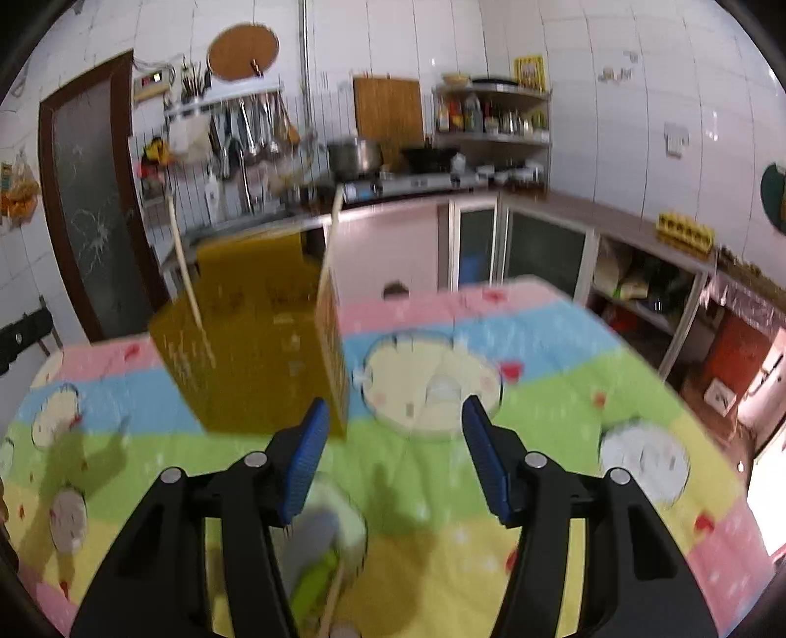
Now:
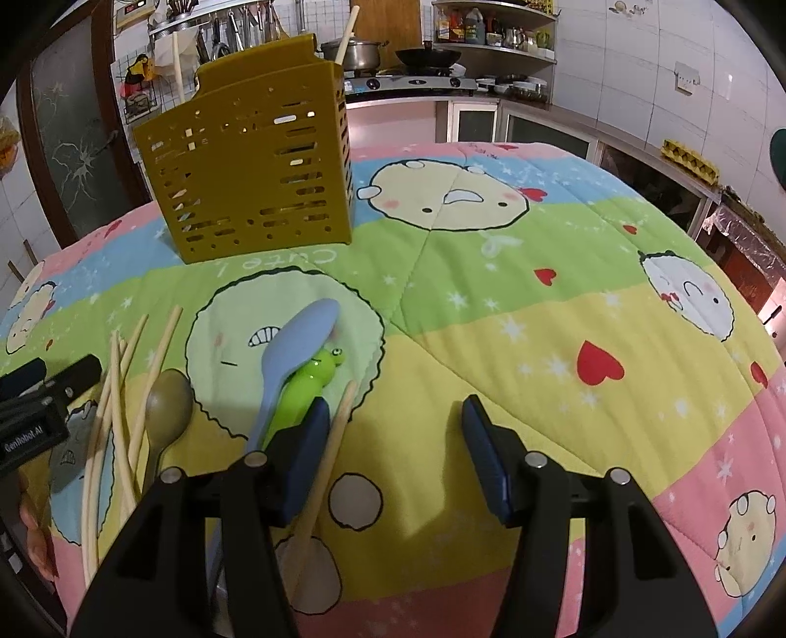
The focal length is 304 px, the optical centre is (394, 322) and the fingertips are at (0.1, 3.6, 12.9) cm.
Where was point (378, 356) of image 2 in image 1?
[363, 552]
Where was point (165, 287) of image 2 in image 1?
[193, 458]
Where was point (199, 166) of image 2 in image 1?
[209, 362]
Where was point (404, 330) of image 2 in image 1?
[382, 533]
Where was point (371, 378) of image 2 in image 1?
[357, 564]
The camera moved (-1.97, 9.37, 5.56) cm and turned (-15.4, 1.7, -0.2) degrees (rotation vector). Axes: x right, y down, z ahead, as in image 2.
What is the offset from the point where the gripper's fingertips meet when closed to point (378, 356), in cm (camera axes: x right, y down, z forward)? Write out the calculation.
Same point in image 1: (363, 552)
Lens distortion: too large to triangulate
Depth ~ 14.2 cm
Right of the camera = (x - centre x) * depth / focal length = (378 - 394) * 14.2 / 304 = -0.7 cm
Down from the camera = (y - centre y) * depth / focal length = (356 - 322) * 14.2 / 304 = 1.6 cm
Offset = (right, down, depth) - fingertips = (-0.7, 1.6, 14.2) - (0.1, 3.6, 12.9) = (-0.8, -2.0, 1.3) cm
Between the fingers? no
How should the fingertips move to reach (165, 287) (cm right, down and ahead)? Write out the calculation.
Same point in image 1: (193, 458)
Lens distortion: too large to triangulate
Depth ~ 18.8 cm
Right of the camera ~ -18.0 cm
Down from the camera ~ -2.7 cm
Offset = (right, down, depth) - fingertips = (-18.0, -2.7, 18.8) - (0.1, 3.6, 12.9) = (-18.1, -6.3, 5.9) cm
Between the fingers? no
